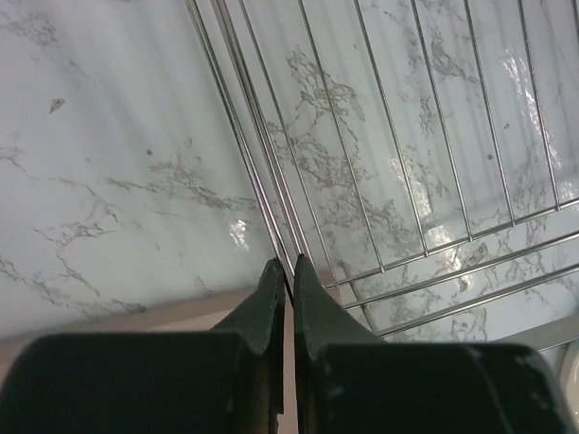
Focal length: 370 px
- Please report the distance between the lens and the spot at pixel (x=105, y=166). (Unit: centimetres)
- The spot at pixel (x=105, y=166) sits about 23.8 cm away.
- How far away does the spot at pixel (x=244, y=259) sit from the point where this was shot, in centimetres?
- I'd estimate 25.3 cm.
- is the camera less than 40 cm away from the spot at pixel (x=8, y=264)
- Yes
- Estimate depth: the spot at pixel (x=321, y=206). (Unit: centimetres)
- 24.9 cm, roughly.
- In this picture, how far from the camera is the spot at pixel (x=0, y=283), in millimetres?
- It's 248 mm away.
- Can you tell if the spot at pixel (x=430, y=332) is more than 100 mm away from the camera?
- Yes
